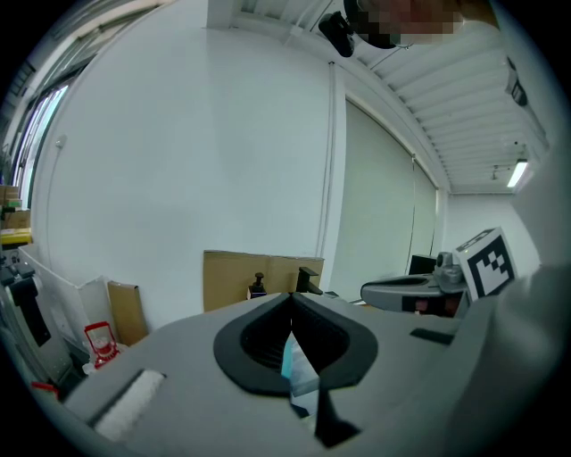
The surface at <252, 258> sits 60.7 centimetres from the camera.
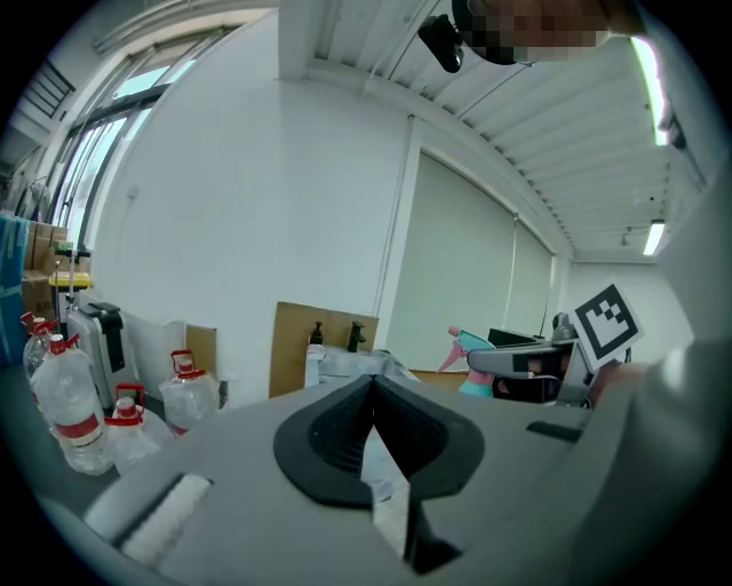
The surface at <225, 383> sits 84.3 centimetres from the camera.
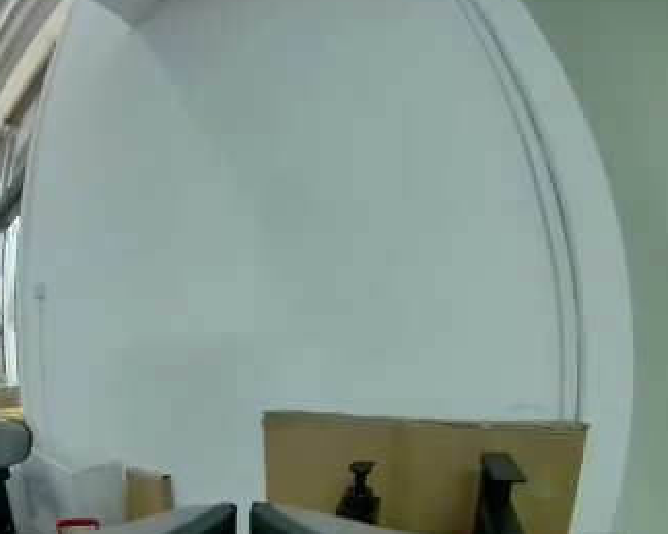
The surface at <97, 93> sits 122.3 centimetres from the camera.
